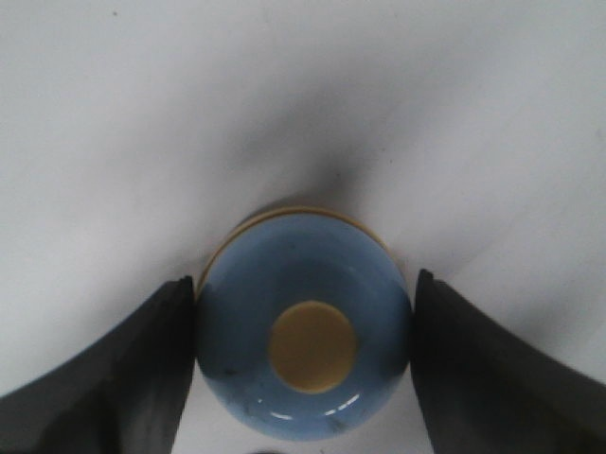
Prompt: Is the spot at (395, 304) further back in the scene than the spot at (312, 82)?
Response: no

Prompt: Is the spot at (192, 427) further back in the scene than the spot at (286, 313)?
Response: yes

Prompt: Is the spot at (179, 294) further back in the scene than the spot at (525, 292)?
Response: no

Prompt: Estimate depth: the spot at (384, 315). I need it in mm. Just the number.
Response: 107

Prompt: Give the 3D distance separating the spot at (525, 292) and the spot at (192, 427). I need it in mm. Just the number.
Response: 113

